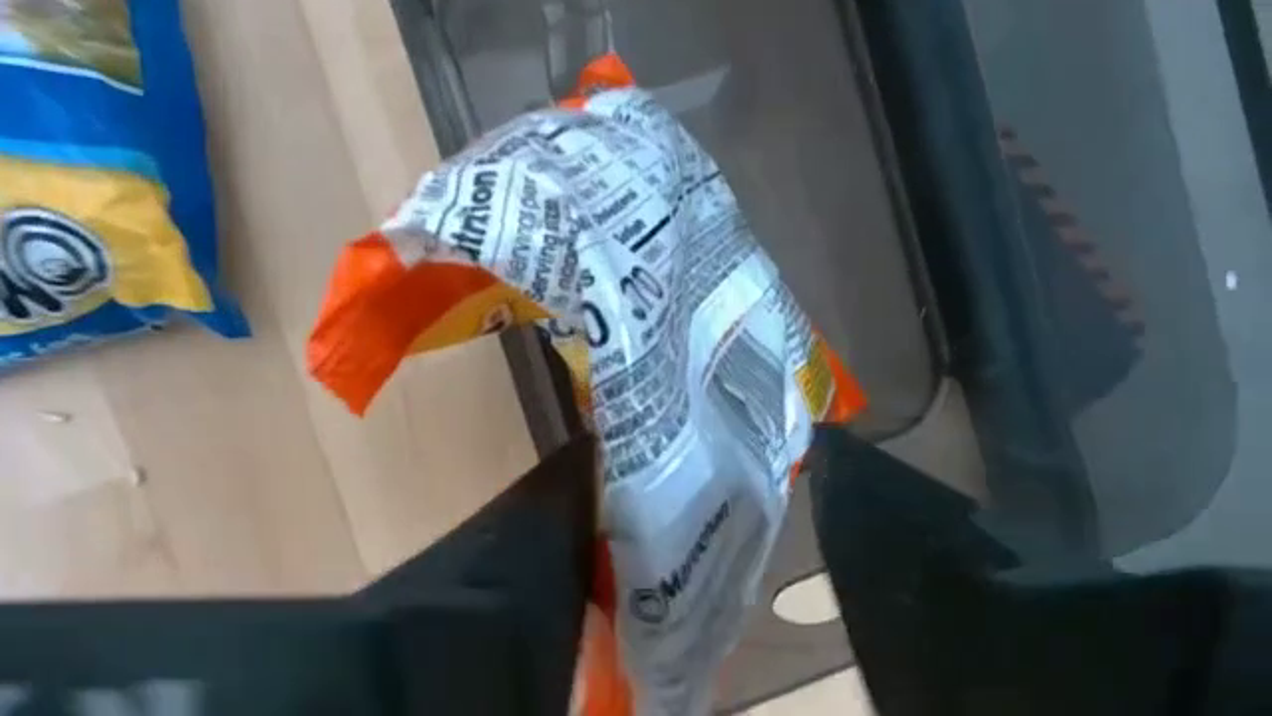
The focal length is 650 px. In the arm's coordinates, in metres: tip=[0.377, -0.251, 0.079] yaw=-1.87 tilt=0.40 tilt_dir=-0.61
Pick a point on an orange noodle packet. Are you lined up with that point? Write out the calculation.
Orange noodle packet: at (636, 321)
Going straight down, the gripper lands at: (698, 466)
Offset right in the image: about -0.012 m
Offset up in the image: about 0.023 m
Image right, in the arm's axes = (cos(yaw), sin(yaw)) = (cos(-1.87), sin(-1.87)) = (-0.295, -0.956)
Image up, in the arm's axes = (-sin(yaw), cos(yaw)) = (0.956, -0.295)
Move = offset right * image right + offset up * image up = -0.012 * (-0.295, -0.956) + 0.023 * (0.956, -0.295) = (0.026, 0.005) m
New position = tip + move = (0.377, -0.251) + (0.026, 0.005) = (0.403, -0.246) m
Distance to move = sqrt(0.026^2 + 0.005^2) = 0.026 m
Lined up (within 0.02 m)? 0.026 >= 0.02, so no
